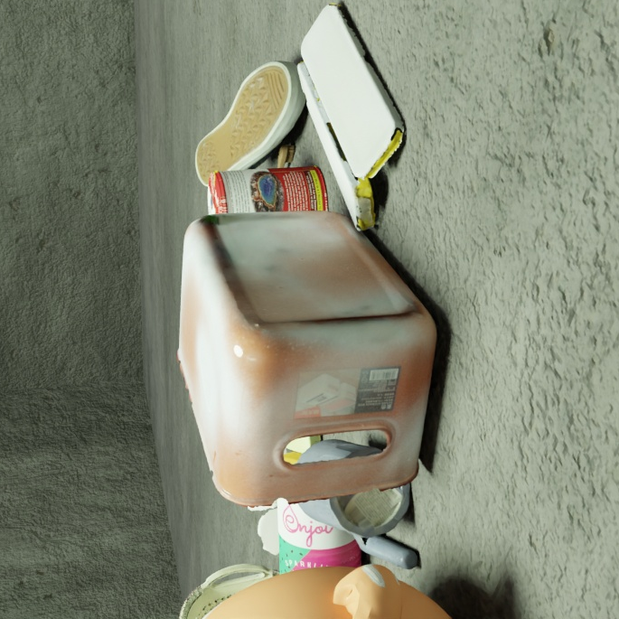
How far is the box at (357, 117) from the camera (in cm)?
77.6
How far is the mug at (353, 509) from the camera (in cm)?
77.8
